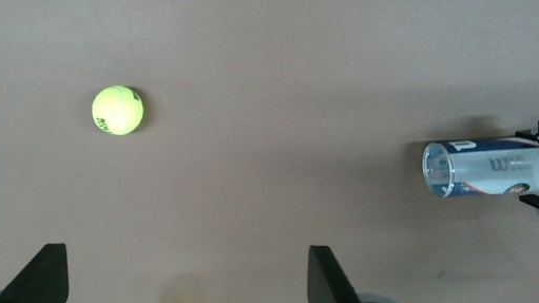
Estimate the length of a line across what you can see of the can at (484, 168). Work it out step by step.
Physical size ≈ 7.0 cm
Edge pixels: (483, 141), (486, 194)
Size in the image = √((486 − 483)² + (194 − 141)²) = 53 px
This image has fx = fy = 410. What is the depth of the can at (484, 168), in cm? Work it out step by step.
Distance from the camera = focal length × physical size / size in the image = 410 × 7.0 / 53 = 54.2 cm
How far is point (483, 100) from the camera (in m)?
0.585
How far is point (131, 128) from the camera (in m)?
0.564
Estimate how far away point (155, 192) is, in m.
0.617
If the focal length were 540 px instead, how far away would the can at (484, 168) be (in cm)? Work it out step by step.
Distance from the camera = focal length × physical size / size in the image = 540 × 7.0 / 53 = 71.3 cm
